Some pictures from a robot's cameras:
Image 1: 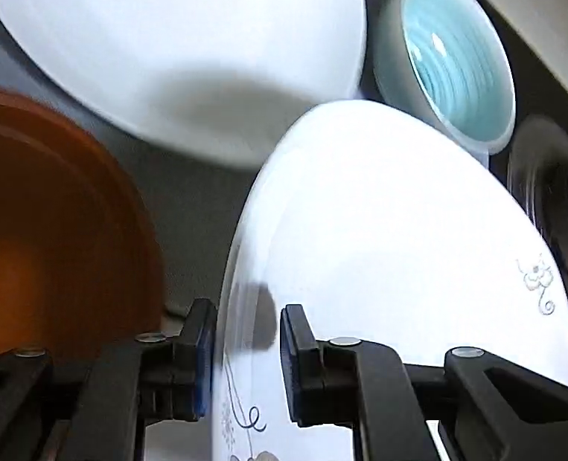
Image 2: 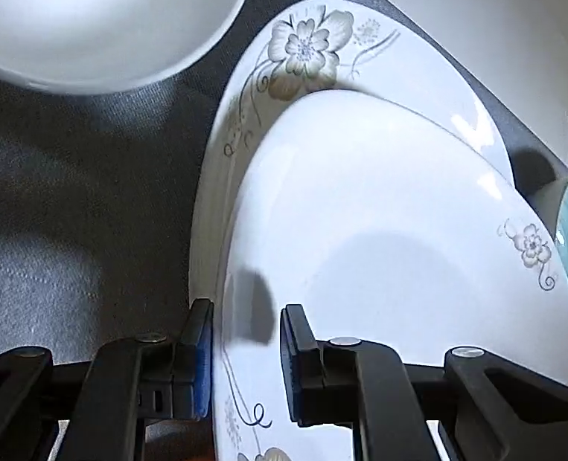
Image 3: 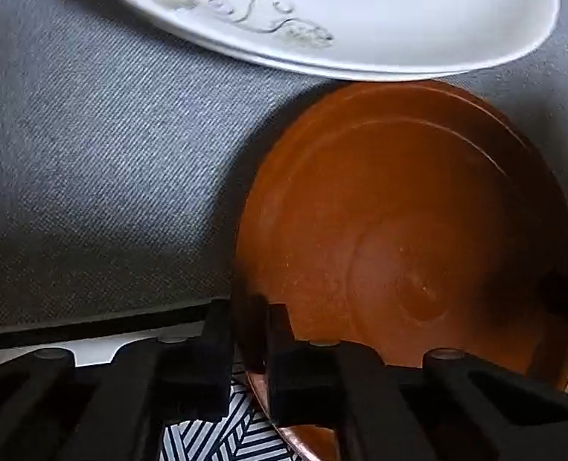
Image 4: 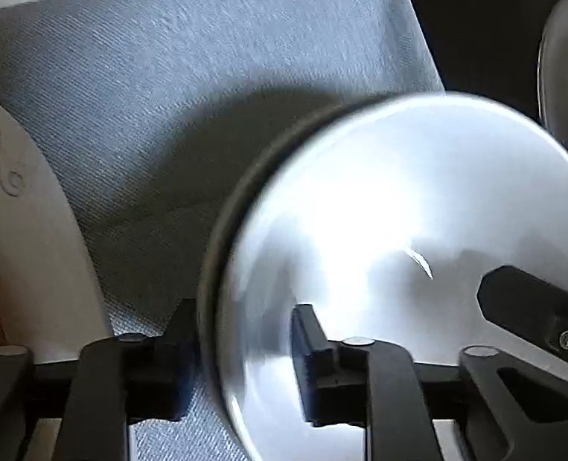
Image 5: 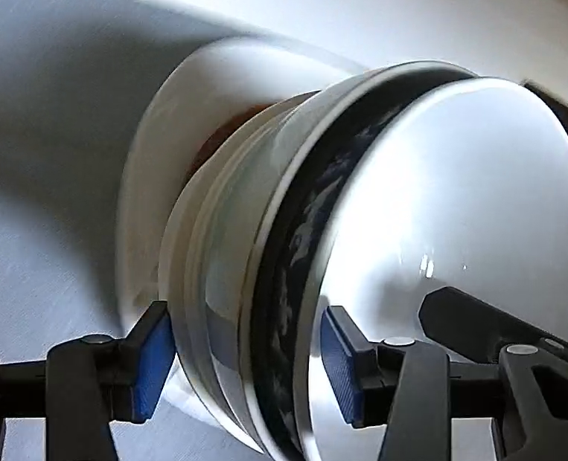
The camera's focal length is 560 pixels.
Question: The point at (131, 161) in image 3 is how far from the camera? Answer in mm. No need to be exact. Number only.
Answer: 153

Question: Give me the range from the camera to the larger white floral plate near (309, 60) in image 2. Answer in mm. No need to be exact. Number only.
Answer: 230

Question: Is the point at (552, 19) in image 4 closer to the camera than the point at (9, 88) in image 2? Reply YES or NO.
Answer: NO.

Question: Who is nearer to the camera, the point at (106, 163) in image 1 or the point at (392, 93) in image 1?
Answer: point at (106, 163) in image 1

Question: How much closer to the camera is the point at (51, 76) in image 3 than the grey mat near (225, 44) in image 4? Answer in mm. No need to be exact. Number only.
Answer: 57

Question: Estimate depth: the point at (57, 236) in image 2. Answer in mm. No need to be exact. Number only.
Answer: 178

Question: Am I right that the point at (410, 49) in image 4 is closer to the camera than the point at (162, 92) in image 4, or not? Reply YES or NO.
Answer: NO.

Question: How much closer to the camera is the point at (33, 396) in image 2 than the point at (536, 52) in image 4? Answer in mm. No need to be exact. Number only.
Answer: 170

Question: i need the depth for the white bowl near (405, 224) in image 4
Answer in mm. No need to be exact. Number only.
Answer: 178

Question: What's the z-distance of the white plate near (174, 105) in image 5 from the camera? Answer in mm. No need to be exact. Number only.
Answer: 270

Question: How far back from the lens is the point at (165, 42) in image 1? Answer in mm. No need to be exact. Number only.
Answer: 255

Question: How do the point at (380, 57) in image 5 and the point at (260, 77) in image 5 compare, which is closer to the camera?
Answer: point at (260, 77) in image 5

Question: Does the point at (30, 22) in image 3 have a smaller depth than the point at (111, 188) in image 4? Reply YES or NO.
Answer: YES.

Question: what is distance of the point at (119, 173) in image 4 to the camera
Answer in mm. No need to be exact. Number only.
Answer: 186

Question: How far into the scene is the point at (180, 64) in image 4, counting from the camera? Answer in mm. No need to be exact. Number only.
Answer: 198

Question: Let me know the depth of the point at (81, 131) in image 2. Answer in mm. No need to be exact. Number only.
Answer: 186

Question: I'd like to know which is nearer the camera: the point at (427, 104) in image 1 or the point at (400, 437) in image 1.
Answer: point at (400, 437) in image 1

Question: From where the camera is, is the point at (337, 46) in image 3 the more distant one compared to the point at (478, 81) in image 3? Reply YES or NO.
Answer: NO.

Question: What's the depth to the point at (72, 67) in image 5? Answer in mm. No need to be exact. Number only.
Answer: 275

